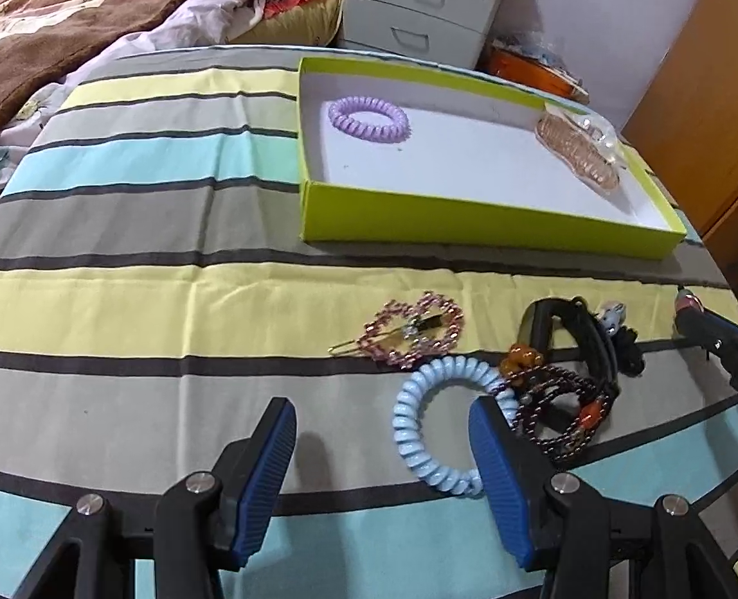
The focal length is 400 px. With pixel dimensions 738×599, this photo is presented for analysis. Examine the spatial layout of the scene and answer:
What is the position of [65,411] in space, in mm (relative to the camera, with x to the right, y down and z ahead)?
(-115, 42, 113)

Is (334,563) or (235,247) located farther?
(235,247)

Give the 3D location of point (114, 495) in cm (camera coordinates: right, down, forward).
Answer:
(-8.8, 6.7, 10.3)

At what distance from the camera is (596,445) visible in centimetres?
15.1

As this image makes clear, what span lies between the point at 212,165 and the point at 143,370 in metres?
0.12

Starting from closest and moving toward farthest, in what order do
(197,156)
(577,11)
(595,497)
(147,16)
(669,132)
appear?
(595,497) < (197,156) < (147,16) < (669,132) < (577,11)

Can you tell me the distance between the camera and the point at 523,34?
1028mm

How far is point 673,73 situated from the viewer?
2.740 ft

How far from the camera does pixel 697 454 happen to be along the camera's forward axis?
157mm

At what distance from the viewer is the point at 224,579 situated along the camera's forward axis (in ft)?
0.32

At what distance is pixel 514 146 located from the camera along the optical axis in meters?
0.28

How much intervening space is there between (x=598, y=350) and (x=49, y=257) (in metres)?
0.27

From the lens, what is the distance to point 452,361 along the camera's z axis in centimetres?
15.3

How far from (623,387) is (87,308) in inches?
10.24

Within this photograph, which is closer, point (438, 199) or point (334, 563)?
point (334, 563)

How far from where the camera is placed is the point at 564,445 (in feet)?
0.43

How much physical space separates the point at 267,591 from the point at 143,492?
0.173 ft

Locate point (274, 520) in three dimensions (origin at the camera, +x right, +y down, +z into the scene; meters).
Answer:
(-0.032, 0.073, 0.113)

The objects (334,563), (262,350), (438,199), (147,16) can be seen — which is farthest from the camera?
(147,16)

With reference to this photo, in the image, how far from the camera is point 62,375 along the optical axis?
4.72 inches

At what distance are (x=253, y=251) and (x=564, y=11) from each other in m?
1.45

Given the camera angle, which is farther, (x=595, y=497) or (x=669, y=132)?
(x=669, y=132)

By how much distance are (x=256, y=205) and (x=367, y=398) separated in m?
0.11
